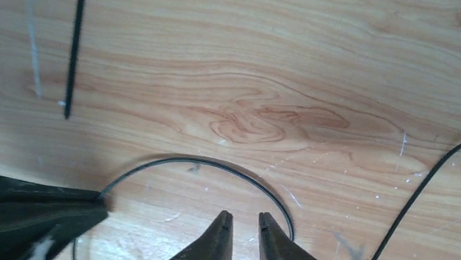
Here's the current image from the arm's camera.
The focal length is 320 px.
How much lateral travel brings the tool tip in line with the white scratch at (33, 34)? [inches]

5.1 inches left.

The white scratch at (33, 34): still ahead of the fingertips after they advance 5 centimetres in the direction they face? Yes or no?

Yes.

